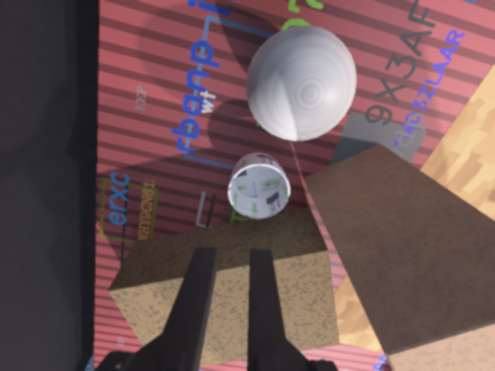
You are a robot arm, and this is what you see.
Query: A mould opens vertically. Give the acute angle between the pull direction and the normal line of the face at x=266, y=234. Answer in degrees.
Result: 90
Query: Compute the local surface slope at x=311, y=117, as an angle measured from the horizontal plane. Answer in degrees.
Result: 23
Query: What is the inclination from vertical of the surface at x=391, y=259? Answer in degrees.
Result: 0
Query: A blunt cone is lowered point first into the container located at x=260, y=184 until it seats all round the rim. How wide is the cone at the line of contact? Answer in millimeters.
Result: 44
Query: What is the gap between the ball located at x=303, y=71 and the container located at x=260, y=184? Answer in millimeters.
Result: 22
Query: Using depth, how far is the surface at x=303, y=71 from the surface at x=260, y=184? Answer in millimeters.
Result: 112
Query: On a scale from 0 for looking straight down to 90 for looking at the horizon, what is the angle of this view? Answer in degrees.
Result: 26
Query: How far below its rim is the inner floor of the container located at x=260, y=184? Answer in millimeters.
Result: 29
